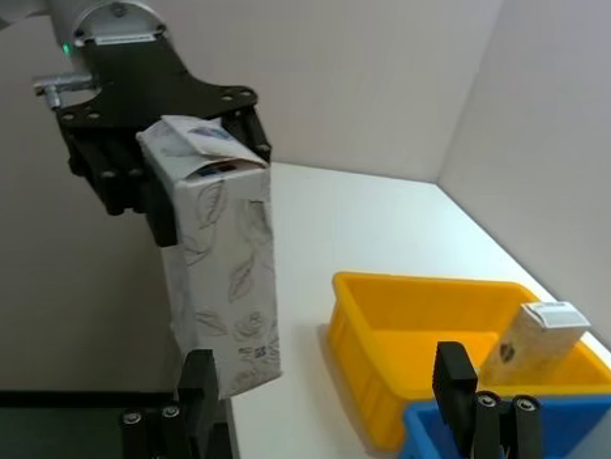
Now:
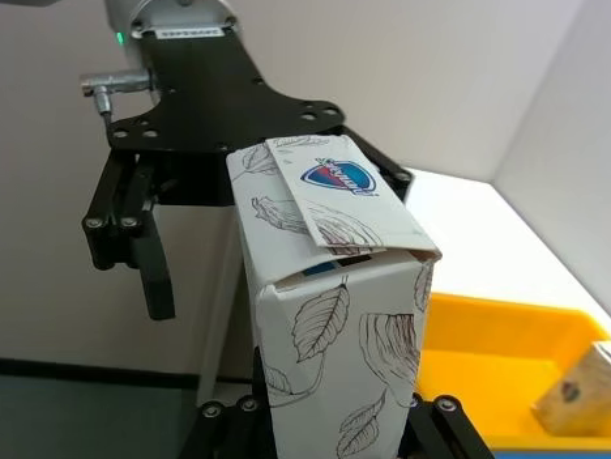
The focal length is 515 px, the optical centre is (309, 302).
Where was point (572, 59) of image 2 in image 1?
[496, 63]
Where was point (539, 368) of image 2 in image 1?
[483, 338]
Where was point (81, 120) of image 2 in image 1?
[38, 147]
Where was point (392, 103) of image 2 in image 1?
[336, 114]
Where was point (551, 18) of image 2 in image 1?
[473, 28]
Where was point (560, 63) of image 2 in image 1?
[486, 68]
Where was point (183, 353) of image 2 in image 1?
[154, 371]
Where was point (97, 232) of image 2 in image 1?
moved
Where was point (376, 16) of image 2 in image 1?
[313, 33]
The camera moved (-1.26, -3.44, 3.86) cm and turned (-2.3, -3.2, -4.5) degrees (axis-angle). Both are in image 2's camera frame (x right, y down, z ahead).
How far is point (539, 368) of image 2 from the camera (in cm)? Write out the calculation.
Match in image 1: (483, 338)
Lens distortion: small
With the camera's turn undone = (483, 338) rotated by (2.3, 3.2, 4.5) degrees = (513, 333)
Disparity in y = 333 - 368 = -35 px
Pixels from centre = 333 - 302 = 31 px
Depth = (focal length × move down - pixels from centre × move ahead) / disparity = (515 × (-3.44) - 31 × 3.86) / (-35) = (-1771.6 - 119.66) / (-35) = -1891.26 / (-35) = 54.0 cm
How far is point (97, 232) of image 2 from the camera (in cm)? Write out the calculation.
Match in image 1: it moved, so can't triangulate
Depth ≈ 15.5 cm
